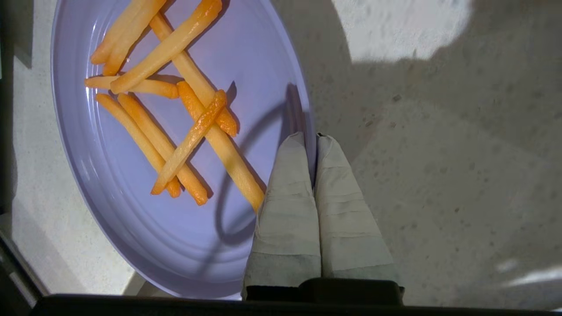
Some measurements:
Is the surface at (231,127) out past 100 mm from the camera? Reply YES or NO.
YES
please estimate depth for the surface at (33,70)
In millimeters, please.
About 286 mm
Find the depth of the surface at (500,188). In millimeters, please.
About 135 mm
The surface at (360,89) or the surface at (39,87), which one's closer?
The surface at (360,89)
